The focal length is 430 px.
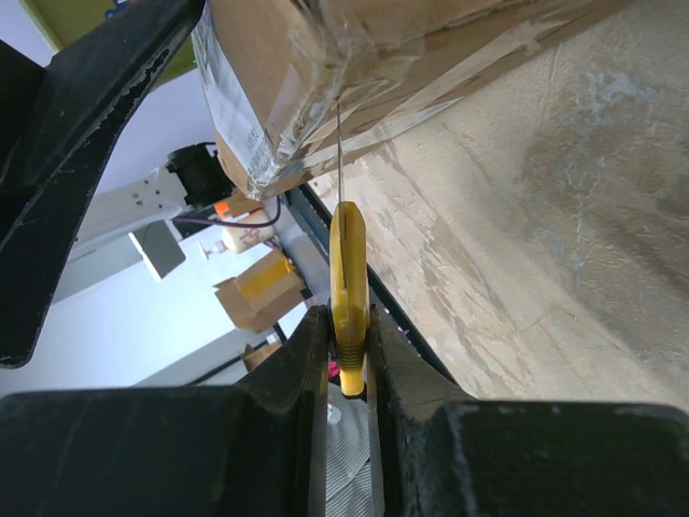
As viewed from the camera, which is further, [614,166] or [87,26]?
[87,26]

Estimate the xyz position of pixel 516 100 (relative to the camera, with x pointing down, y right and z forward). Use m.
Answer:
(-0.052, 0.052, 0.133)

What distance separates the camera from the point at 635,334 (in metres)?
0.137

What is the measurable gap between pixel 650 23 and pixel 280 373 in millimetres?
106

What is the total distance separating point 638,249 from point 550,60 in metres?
0.058

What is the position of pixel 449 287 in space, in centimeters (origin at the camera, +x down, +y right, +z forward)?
(1.4, 6.0, 26.3)

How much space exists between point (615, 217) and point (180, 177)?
57.3cm

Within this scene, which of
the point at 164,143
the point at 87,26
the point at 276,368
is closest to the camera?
the point at 276,368

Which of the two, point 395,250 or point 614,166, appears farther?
point 395,250

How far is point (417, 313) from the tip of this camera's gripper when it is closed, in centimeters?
21.7

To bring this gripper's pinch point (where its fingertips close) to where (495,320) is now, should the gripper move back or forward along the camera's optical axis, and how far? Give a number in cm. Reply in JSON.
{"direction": "forward", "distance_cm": 7.7}

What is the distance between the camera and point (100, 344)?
242.3 cm

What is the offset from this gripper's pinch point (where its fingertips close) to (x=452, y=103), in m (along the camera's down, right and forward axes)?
(-0.079, 0.039, 0.010)

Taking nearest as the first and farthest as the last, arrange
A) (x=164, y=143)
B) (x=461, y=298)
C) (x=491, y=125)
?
(x=491, y=125) → (x=461, y=298) → (x=164, y=143)

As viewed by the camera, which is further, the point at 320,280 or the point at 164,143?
the point at 164,143

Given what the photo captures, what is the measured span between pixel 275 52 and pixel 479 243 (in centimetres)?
15.2

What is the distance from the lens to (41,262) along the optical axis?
12.3 cm

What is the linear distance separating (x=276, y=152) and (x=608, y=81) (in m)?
0.084

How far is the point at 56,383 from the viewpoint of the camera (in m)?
2.363

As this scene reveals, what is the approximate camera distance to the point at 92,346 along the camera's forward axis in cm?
241.6

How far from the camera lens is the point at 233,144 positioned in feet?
0.575

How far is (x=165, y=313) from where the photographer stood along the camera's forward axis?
2.492m

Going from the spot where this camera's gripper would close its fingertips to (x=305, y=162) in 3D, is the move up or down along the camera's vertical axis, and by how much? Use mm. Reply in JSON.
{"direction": "up", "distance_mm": 51}

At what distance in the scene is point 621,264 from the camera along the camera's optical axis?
0.128m

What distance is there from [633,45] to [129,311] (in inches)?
108.85

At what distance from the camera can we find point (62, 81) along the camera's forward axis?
123 mm

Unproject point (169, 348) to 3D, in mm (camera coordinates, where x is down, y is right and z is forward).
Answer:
(487, -1073, 2464)
